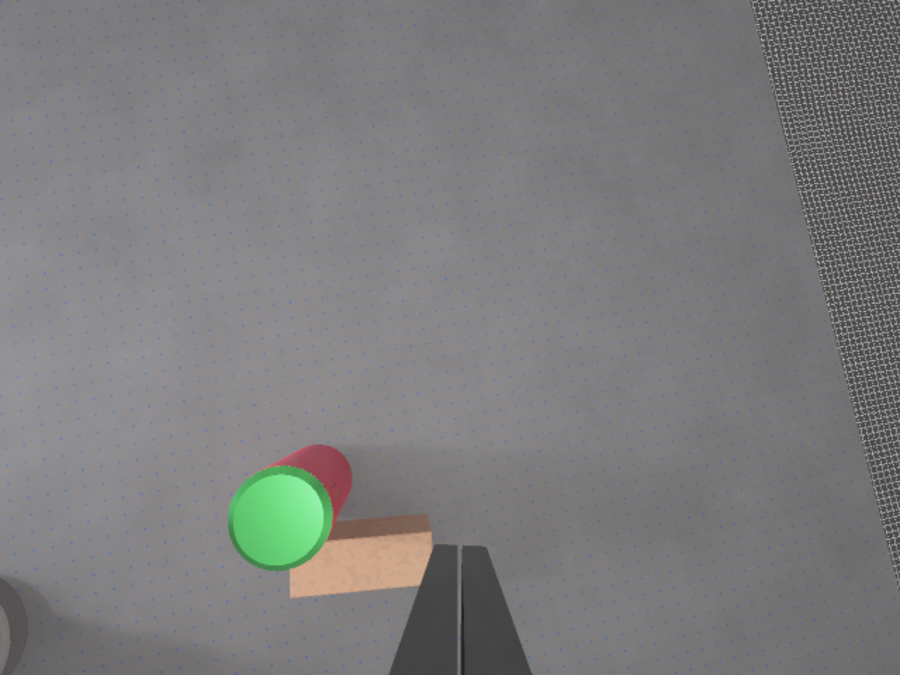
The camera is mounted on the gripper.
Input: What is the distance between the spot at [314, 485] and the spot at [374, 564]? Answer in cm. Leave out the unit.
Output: 10.5
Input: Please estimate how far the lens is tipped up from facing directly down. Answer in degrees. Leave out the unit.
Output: 9
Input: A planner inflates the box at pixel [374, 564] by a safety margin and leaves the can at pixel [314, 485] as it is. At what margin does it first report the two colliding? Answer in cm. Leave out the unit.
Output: 0.6
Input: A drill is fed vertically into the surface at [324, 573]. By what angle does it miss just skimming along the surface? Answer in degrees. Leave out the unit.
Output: 90
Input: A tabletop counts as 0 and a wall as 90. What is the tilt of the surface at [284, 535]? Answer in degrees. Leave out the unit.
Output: 0
